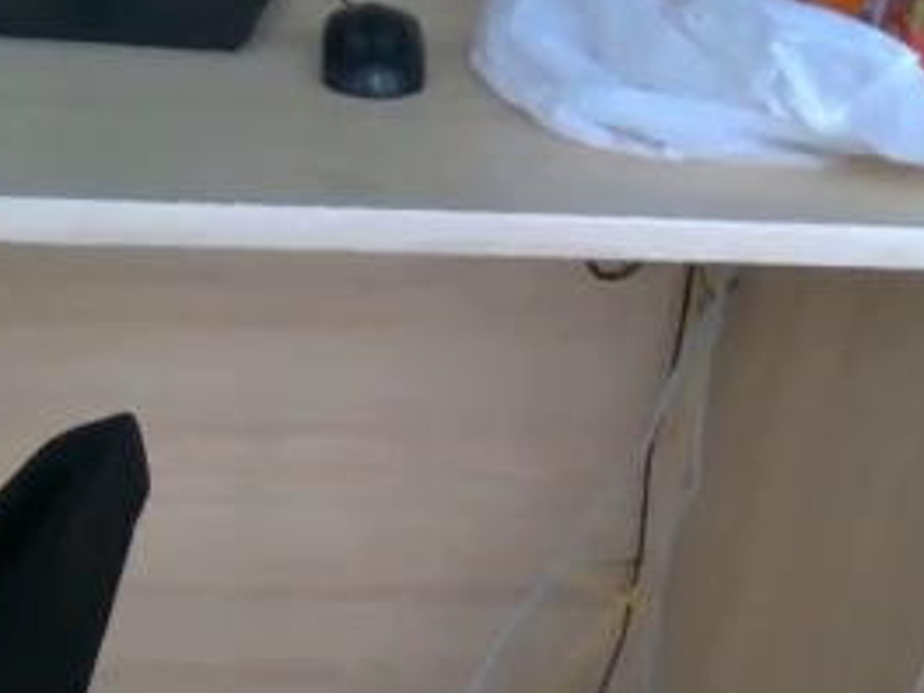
Pretend the robot grabs the black computer mouse and brings it to the translucent white plastic shopping bag @ column 712, row 71. Does the gripper carry it left or right in the frame?
right
Check this for me: is the black computer mouse wider than 3 inches? Return a boolean.
false
